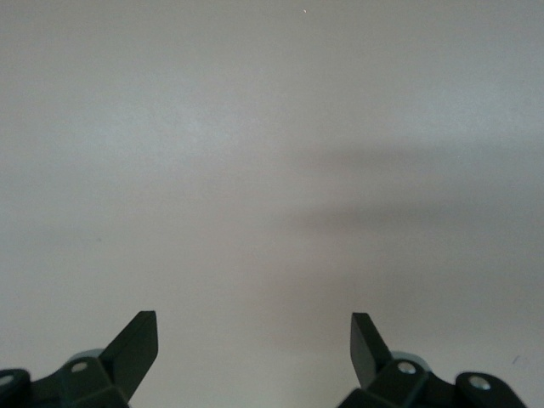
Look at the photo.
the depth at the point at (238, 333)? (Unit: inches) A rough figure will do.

23 inches

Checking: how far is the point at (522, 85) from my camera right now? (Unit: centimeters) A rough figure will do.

48 centimeters

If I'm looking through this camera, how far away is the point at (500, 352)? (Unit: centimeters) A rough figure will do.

56 centimeters

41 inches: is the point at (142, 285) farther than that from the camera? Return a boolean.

False

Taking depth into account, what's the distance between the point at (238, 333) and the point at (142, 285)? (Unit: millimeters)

187 millimeters

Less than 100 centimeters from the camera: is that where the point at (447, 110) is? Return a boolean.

True

